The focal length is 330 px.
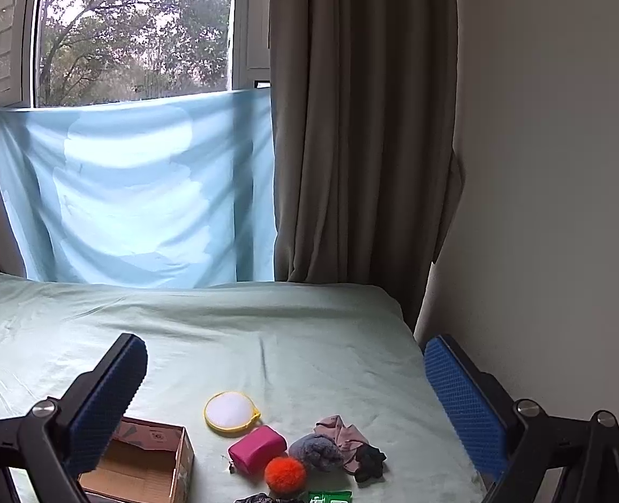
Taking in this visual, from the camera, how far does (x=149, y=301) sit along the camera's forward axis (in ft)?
2.621

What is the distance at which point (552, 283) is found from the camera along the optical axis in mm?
497

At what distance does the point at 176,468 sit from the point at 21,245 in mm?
1139

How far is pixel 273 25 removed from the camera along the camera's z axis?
67.3 centimetres

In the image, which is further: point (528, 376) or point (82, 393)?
point (528, 376)

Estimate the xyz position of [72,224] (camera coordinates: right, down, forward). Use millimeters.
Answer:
(-865, -93, 973)

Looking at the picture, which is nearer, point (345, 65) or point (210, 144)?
point (345, 65)

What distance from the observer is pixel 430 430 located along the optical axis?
0.547m

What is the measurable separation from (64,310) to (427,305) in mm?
1125

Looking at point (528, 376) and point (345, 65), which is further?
point (345, 65)

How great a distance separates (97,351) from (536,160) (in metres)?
1.056

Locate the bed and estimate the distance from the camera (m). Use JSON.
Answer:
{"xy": [231, 328], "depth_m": 0.786}

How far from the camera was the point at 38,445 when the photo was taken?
45mm

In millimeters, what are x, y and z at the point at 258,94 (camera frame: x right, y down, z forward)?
(-147, -468, 893)

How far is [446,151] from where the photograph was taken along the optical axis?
0.796 metres

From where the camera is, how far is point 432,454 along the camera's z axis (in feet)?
1.632

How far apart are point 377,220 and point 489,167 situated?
0.374 meters

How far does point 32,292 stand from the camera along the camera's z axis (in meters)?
0.784
